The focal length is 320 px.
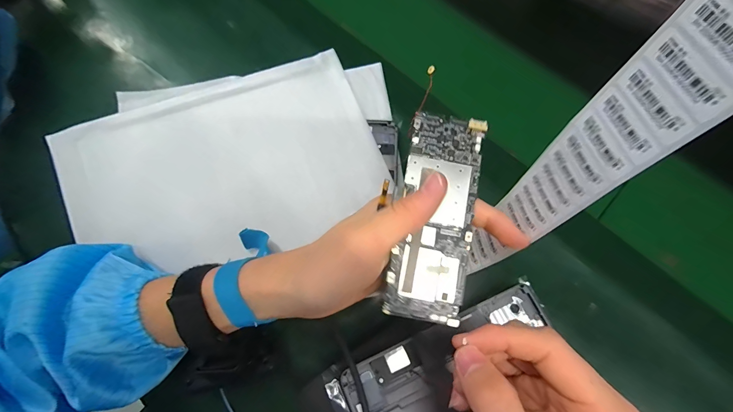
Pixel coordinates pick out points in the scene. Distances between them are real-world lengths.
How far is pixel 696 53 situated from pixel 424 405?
0.841 feet

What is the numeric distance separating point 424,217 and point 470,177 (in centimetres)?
4.3

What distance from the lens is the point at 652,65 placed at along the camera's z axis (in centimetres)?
10.5

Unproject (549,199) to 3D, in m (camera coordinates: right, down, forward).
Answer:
(0.096, -0.003, 0.171)

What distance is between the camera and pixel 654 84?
10.6cm

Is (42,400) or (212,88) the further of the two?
(212,88)

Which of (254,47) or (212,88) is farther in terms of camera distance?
(254,47)

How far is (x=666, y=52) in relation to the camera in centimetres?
10.1

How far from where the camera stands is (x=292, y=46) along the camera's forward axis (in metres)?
0.413

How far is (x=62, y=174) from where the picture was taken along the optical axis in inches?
12.14

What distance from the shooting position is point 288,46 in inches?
16.19

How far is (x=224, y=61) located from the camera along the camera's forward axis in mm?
381

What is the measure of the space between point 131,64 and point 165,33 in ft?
0.174

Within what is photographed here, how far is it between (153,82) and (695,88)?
17.52 inches

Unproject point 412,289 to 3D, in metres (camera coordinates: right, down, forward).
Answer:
(0.026, 0.048, 0.185)

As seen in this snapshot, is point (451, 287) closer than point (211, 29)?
Yes

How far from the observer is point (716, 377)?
0.896ft

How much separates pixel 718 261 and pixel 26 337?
60.6 cm

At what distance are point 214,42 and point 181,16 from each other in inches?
2.26

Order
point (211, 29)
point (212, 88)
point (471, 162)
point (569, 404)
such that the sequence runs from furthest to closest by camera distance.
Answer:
1. point (211, 29)
2. point (212, 88)
3. point (471, 162)
4. point (569, 404)

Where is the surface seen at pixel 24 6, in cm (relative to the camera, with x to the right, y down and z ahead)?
(-41.7, -24.3, 39.4)

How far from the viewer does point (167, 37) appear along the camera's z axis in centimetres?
37.5

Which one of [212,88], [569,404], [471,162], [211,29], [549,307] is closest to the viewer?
[569,404]
